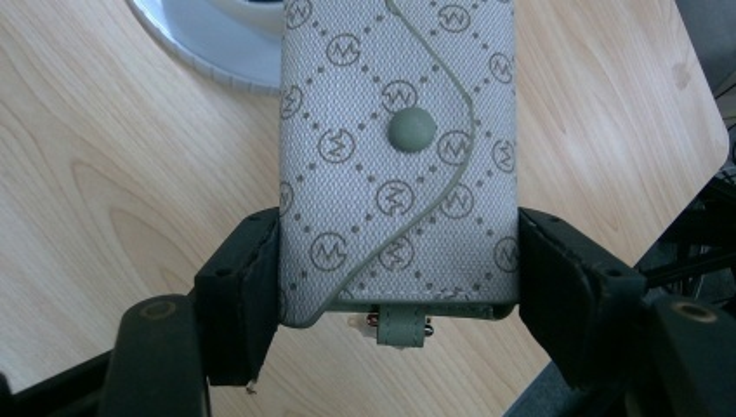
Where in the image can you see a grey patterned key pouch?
<394, 165>
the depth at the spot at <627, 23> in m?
0.313m
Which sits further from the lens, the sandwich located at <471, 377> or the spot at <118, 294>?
can't see any sandwich
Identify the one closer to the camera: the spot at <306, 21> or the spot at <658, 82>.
the spot at <306, 21>
